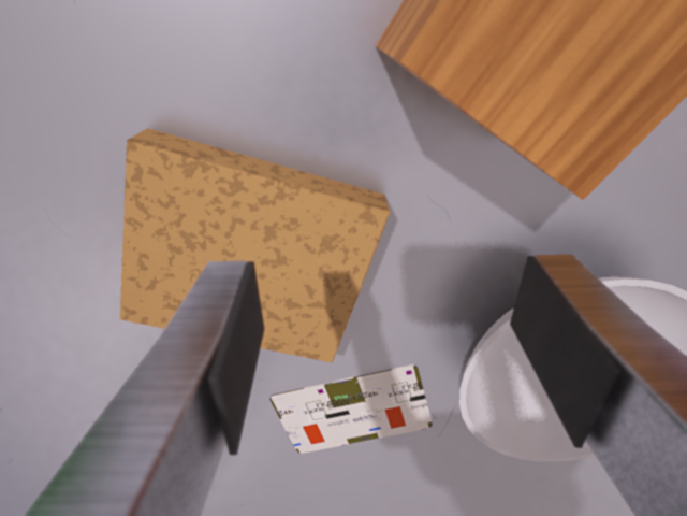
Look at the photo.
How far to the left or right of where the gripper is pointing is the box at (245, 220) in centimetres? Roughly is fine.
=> Left: 5 centimeters
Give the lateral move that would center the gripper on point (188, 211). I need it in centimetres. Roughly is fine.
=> Left: 7 centimeters
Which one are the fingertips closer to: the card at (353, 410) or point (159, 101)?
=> Point (159, 101)
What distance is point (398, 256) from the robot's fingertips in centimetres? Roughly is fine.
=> Roughly 10 centimeters
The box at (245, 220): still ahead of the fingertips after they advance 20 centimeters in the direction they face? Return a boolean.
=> False
